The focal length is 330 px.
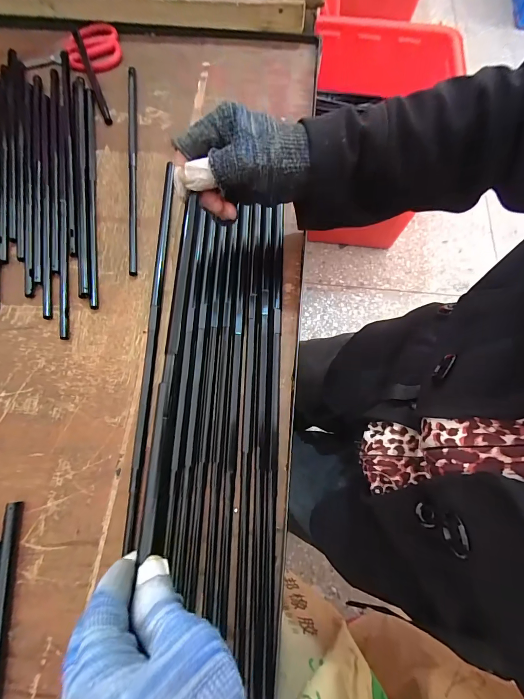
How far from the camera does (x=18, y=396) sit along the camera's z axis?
326 mm

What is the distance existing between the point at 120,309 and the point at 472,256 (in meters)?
1.159

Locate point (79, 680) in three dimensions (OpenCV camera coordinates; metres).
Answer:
(-0.076, 0.138, 0.136)

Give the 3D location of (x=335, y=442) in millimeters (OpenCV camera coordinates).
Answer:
(105, 132, 465)

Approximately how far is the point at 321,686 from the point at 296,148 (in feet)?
1.981

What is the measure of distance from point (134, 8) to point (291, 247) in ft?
1.491

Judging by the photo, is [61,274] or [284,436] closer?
[284,436]

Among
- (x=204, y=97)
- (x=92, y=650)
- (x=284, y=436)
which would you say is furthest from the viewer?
(x=204, y=97)

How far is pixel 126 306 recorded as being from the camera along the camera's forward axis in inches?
14.03

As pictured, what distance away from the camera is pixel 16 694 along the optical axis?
0.248 metres

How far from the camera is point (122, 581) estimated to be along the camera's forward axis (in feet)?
0.588

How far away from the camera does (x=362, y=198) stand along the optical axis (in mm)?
310

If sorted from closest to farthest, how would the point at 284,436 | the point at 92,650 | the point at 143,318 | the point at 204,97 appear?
the point at 92,650 → the point at 284,436 → the point at 143,318 → the point at 204,97

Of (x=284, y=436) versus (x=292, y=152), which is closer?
(x=292, y=152)

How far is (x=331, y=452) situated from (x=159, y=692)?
0.337 metres

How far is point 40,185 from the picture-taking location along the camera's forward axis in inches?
15.71

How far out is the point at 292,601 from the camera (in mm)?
587

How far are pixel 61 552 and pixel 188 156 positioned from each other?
1.145ft

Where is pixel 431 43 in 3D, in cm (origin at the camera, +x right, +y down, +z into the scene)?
(48.4, -87.2, 93.4)

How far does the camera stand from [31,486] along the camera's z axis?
0.296 metres

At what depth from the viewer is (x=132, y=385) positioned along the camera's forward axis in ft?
1.078

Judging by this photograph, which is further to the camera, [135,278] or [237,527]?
[135,278]

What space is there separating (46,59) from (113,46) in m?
0.101
